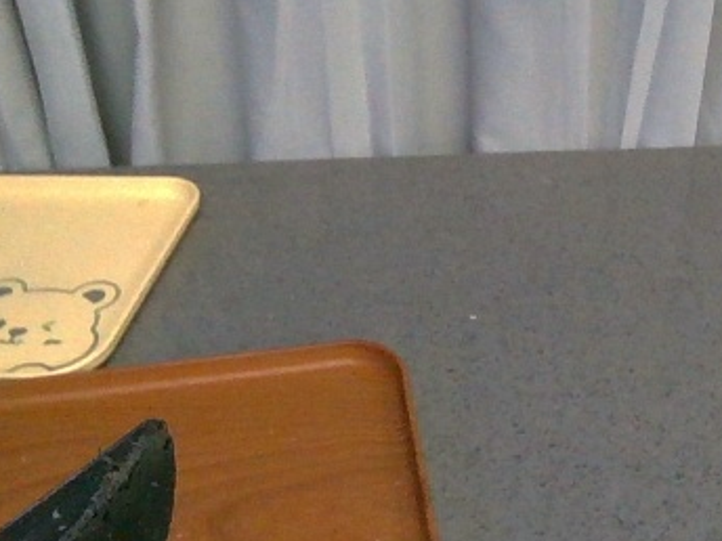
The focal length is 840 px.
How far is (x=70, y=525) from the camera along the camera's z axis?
8.2cm

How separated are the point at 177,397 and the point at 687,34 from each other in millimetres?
441

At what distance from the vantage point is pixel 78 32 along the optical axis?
25.65 inches

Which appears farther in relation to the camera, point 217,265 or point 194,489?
point 217,265

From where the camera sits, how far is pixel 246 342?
1.657ft

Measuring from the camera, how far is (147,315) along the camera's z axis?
0.535m

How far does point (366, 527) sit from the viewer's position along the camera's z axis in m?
0.384

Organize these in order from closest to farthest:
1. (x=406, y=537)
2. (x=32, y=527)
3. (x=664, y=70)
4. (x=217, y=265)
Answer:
(x=32, y=527) < (x=406, y=537) < (x=217, y=265) < (x=664, y=70)

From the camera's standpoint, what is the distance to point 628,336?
1.576 feet

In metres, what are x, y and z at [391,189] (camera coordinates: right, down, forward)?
(0.024, -0.062, 0.647)

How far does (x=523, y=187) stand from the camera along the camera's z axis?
2.088 ft

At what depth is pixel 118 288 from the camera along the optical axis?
0.560 m

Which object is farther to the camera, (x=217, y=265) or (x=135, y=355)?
(x=217, y=265)

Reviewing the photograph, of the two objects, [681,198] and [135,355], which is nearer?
[135,355]

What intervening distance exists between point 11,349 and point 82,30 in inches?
10.81

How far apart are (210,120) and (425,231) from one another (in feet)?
0.736

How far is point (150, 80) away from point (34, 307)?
0.212m

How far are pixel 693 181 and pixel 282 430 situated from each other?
0.385 meters

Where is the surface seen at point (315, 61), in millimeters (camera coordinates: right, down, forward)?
(-34, -160, 645)

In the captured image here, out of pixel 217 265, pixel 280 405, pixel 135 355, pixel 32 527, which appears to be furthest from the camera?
pixel 217 265

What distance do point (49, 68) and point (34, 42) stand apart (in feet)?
0.069

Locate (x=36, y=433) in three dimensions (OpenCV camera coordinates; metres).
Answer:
(-0.167, 0.085, 0.455)

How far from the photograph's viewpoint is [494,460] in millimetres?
410
